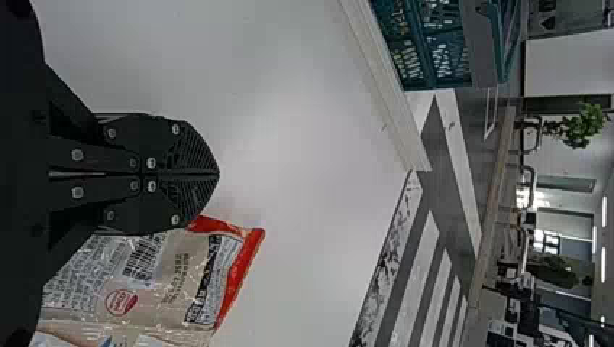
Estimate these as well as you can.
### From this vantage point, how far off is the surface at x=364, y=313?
around 221.4 centimetres

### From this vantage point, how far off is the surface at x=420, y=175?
around 292.2 centimetres

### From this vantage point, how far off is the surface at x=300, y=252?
around 35.7 centimetres

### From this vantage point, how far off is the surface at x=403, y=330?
around 292.7 centimetres

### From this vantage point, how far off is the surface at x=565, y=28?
around 791.5 centimetres

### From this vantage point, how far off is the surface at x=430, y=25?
around 38.3 centimetres

